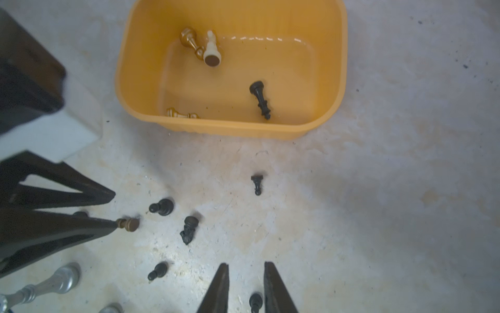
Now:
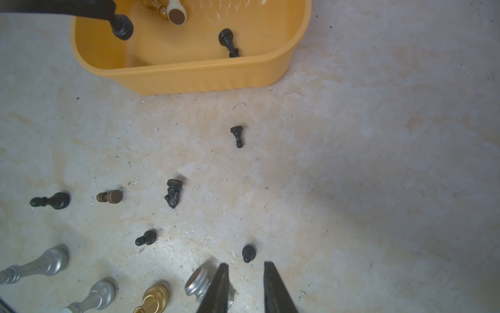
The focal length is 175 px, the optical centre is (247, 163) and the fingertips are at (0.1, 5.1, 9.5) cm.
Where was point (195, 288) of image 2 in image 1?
out of view
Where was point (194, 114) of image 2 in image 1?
[217, 155]
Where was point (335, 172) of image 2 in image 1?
[348, 234]
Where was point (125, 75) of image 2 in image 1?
[163, 122]
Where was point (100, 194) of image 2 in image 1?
[118, 220]
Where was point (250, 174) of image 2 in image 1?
[264, 222]
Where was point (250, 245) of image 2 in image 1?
[257, 293]
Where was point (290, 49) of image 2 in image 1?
[319, 125]
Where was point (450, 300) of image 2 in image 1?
out of view
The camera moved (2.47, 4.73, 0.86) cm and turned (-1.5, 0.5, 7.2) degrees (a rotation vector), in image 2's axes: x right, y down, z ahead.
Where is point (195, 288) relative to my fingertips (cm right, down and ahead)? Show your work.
Match in image 1: out of view, so can't triangulate
Estimated depth ≈ 17.8 cm
Right of the camera ≈ -5.2 cm
Down from the camera ≈ 11.8 cm
From the fingertips = (right, down, depth) − fingertips = (-5.2, 11.8, 17.8) − (0.1, 5.1, 9.5) = (-5.3, 6.7, 8.3) cm
Between the fingers? no
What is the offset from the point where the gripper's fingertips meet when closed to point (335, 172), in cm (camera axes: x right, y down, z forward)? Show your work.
Match in image 1: (348, 234)
Lens distortion: small, but non-square pixels can throw off triangulation
Estimated depth ≈ 20.3 cm
Right of the camera = (x − centre x) × depth ÷ focal length = (335 − 247) × 20.3 ÷ 175 = 10.2 cm
Down from the camera = (y − centre y) × depth ÷ focal length = (172 − 163) × 20.3 ÷ 175 = 1.0 cm
From the fingertips = (right, down, depth) − fingertips = (10.2, 1.0, 20.3) − (0.1, 5.1, 9.5) = (10.1, -4.1, 10.8) cm
Between the fingers? no
